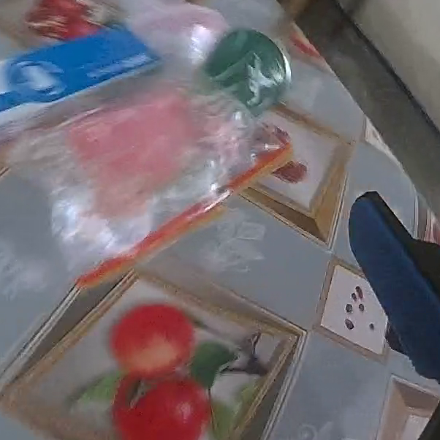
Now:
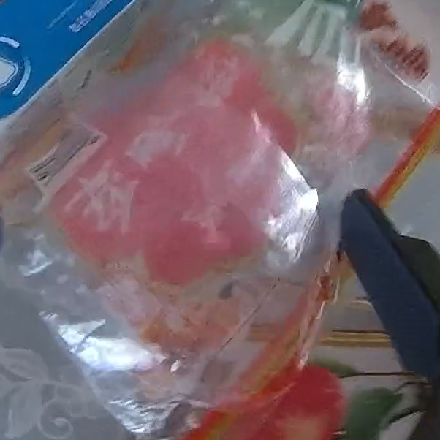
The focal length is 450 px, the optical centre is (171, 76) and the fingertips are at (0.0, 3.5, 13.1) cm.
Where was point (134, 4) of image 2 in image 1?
[127, 76]
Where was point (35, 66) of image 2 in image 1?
[66, 85]
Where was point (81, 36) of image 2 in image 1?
[94, 80]
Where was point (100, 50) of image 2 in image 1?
[100, 94]
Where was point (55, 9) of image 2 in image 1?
[81, 62]
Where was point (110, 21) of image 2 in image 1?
[111, 79]
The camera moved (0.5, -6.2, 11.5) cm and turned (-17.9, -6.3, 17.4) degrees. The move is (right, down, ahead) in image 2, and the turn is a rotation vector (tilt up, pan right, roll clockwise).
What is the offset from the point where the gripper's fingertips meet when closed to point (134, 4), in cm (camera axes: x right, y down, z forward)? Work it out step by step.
In image 1: (127, 76)
Lens distortion: small
With the camera's turn undone = (127, 76) rotated by (17.9, 6.3, -17.4) degrees = (155, -60)
Disparity in y = -60 - 4 = -64 px
Pixels from centre = -60 - 76 = -136 px
Depth = (focal length * move down - pixels from centre * move ahead) / disparity = (450 * (-6.2) - (-136) * 11.5) / (-64) = (-2790 - (-1564)) / (-64) = -1226 / (-64) = 19.2 cm
Right of the camera = (x - centre x) * depth / focal length = (134 - 171) * 19.2 / 450 = -1.6 cm
Down from the camera = (y - centre y) * depth / focal length = (4 - 76) * 19.2 / 450 = -3.1 cm
Offset = (right, down, depth) - fingertips = (-1.6, -3.1, 19.2) - (0.0, 3.5, 13.1) = (-1.6, -6.6, 6.1) cm
If I closed now, would that point be between the fingertips? no
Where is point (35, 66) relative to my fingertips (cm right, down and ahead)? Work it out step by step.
In image 1: (66, 85)
Lens distortion: small
With the camera's turn undone = (66, 85) rotated by (17.9, 6.3, -17.4) degrees = (100, -31)
Disparity in y = -31 - 66 = -97 px
Pixels from centre = -31 - 76 = -107 px
Depth = (focal length * move down - pixels from centre * move ahead) / disparity = (450 * (-6.2) - (-107) * 11.5) / (-97) = (-2790 - (-1230.5)) / (-97) = -1559.5 / (-97) = 16.1 cm
Right of the camera = (x - centre x) * depth / focal length = (35 - 171) * 16.1 / 450 = -4.9 cm
Down from the camera = (y - centre y) * depth / focal length = (66 - 76) * 16.1 / 450 = -0.4 cm
Offset = (right, down, depth) - fingertips = (-4.9, -0.4, 16.1) - (0.0, 3.5, 13.1) = (-4.9, -3.9, 3.0) cm
If I closed now, would that point be between the fingertips? no
